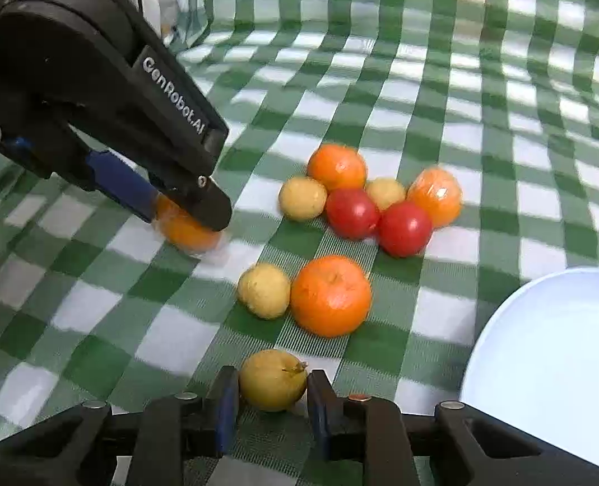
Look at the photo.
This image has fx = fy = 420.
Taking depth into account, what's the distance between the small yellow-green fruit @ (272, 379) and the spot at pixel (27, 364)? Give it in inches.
about 5.6 in
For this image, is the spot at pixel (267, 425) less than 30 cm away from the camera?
yes
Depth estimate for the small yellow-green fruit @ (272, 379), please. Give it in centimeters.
about 13.6 cm
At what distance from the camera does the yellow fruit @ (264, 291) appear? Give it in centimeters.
about 19.8 cm
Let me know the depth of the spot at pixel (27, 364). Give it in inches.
about 7.1 in
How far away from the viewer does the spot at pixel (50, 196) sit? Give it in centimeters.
about 27.3 cm
